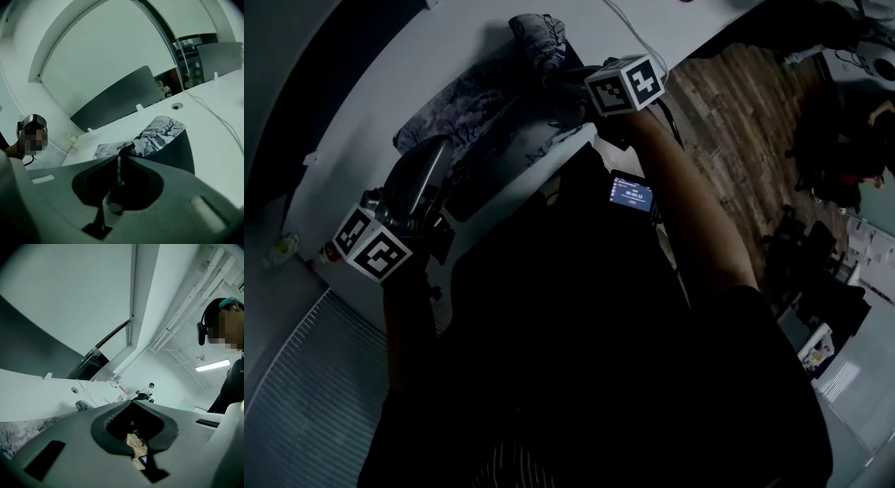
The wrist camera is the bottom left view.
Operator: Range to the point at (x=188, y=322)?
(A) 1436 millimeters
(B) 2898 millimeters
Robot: A
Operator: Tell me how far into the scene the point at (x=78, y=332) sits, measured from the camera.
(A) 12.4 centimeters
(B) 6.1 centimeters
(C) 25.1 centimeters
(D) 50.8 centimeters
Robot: D
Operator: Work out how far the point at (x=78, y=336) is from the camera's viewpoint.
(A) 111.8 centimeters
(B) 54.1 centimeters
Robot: B
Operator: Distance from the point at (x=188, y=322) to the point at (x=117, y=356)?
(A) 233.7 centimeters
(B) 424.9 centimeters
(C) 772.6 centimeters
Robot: A
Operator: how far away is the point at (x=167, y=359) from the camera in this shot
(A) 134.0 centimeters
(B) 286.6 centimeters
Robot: B
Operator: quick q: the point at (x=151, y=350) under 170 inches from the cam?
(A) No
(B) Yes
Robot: B
